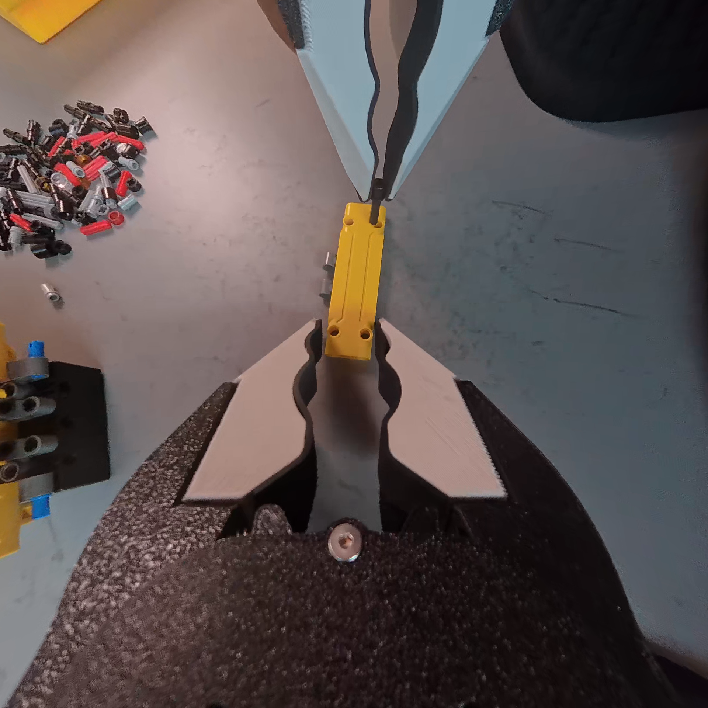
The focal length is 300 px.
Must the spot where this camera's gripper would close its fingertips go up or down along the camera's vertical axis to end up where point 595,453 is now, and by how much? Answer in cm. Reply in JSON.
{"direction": "down", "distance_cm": 6.2}

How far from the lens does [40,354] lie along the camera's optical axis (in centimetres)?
12.9

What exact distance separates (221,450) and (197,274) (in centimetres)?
13.1

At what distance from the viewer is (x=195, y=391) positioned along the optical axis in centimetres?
15.4

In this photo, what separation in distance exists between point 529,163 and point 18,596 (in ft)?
1.133

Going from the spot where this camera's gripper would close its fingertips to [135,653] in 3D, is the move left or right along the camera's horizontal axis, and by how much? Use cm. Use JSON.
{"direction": "left", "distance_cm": 3.0}

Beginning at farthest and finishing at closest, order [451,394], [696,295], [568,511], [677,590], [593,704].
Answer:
1. [696,295]
2. [677,590]
3. [451,394]
4. [568,511]
5. [593,704]

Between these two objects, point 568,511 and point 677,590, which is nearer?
point 568,511

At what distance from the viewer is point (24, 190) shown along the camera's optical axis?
18.2cm

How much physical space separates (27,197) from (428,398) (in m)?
0.257

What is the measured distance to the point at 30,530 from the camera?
0.141m

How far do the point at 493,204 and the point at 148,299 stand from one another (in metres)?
0.205

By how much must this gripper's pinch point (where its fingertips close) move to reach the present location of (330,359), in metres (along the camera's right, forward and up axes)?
(-0.012, 0.004, -0.017)

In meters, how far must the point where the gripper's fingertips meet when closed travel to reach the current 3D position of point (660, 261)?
0.172

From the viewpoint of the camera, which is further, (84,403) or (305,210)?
(305,210)

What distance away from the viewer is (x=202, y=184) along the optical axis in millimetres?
183

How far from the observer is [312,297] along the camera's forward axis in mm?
165

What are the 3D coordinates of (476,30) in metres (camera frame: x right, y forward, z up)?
(0.040, 0.096, 0.105)

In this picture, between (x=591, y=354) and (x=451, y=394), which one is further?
(x=591, y=354)

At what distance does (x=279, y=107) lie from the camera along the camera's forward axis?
195 mm

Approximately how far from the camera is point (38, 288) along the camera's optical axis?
0.169 m

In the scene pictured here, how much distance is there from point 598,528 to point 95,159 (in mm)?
340

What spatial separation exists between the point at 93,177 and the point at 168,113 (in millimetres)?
64

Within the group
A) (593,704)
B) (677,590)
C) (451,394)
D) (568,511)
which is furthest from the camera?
(677,590)

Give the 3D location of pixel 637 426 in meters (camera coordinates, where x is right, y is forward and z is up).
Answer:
(0.138, 0.144, -0.035)

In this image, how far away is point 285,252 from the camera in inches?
6.74

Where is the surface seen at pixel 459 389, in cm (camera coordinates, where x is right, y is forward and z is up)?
(3.3, 9.3, -1.1)
